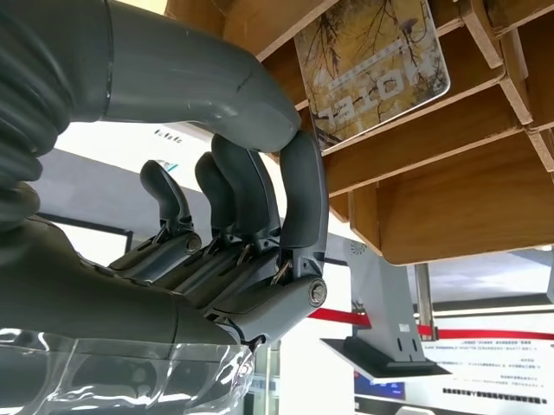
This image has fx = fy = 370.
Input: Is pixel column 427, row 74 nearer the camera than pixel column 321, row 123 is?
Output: Yes
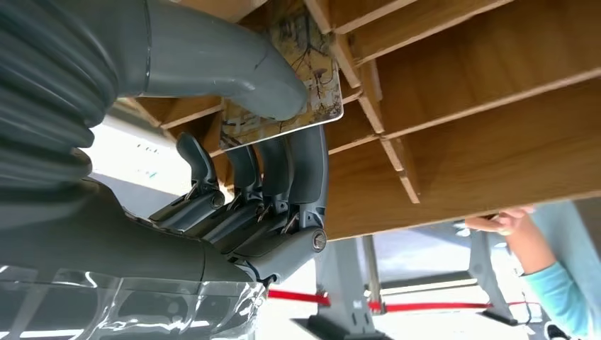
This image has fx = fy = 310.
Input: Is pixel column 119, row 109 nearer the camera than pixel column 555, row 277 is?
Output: Yes
